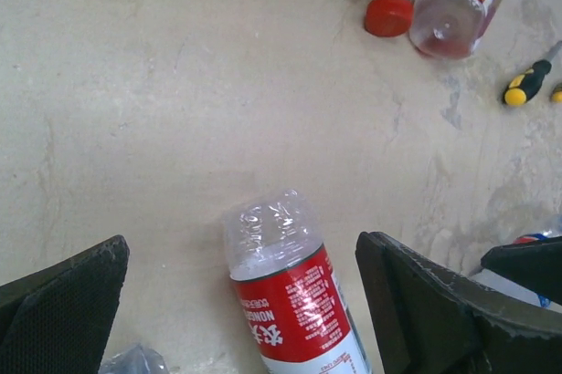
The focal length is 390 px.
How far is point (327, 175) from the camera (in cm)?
31.5
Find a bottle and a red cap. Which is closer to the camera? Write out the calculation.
Bottle: at (284, 279), depth ≈ 21.3 cm
Red cap: at (388, 8), depth ≈ 33.6 cm
Comparison: 21.3 < 33.6
Closer: bottle
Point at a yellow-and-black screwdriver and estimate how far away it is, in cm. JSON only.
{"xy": [524, 88], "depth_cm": 42.9}
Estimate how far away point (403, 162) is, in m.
0.357
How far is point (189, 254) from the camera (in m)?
0.254
